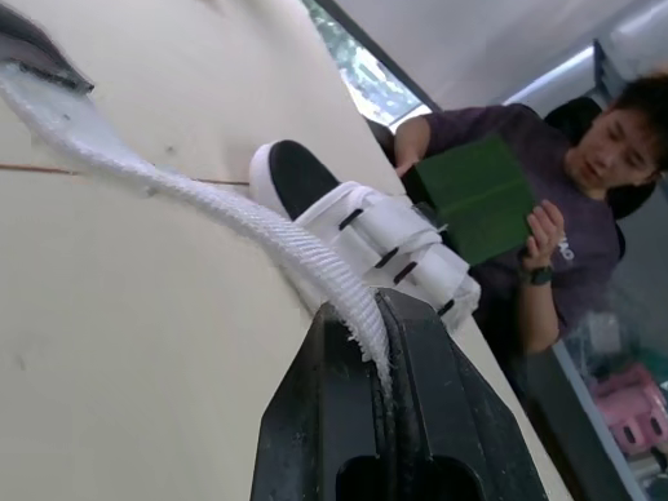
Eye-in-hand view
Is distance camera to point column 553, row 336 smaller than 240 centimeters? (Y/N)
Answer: Y.
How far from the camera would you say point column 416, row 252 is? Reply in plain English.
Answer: Along the camera's viewing axis, point column 416, row 252 is 27.0 centimeters out.
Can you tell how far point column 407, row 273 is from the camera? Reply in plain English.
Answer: Point column 407, row 273 lies at roughly 26.5 centimeters from the camera.
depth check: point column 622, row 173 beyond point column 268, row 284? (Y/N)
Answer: Y.
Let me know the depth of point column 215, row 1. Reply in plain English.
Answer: Point column 215, row 1 sits 39.8 centimeters from the camera.
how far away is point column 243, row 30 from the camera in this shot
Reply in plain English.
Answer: Seen from the camera, point column 243, row 30 lies at a depth of 41.8 centimeters.
